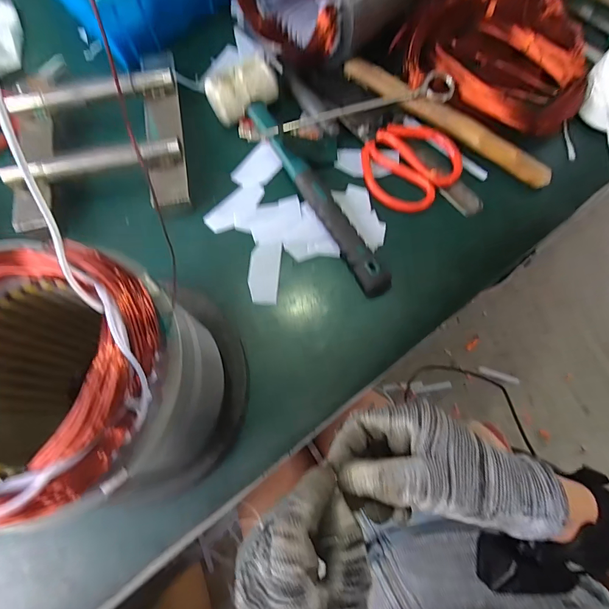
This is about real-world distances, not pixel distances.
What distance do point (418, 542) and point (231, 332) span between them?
0.992ft

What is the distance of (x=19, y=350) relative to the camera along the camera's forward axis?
0.25 meters

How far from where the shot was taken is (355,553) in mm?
219

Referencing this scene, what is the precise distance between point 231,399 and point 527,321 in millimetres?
1046

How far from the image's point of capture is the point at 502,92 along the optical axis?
0.40 m

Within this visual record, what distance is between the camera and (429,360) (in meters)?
1.07

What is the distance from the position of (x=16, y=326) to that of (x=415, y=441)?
266 mm

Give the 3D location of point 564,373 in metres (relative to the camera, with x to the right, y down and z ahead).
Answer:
(0.724, 0.190, 1.061)

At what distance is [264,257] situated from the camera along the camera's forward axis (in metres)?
0.39

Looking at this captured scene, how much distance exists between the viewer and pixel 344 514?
22.5 cm

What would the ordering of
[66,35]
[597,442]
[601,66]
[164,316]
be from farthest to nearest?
[597,442] → [66,35] → [601,66] → [164,316]

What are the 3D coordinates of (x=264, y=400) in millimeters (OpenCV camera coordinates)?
(-37, 88, 350)

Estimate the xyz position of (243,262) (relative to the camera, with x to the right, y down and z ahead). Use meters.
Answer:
(-0.061, -0.043, 0.385)

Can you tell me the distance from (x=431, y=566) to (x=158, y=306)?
1.165 ft

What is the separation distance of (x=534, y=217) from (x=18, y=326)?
450mm

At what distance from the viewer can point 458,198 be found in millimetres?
391

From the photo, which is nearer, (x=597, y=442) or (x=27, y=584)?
(x=27, y=584)

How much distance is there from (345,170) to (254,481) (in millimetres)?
319

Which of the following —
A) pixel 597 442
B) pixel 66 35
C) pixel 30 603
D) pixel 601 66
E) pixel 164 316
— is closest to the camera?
pixel 164 316

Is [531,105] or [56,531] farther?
[531,105]

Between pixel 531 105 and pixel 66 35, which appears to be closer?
pixel 531 105

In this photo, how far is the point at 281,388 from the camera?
35.3 centimetres

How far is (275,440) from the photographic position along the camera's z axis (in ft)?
1.12
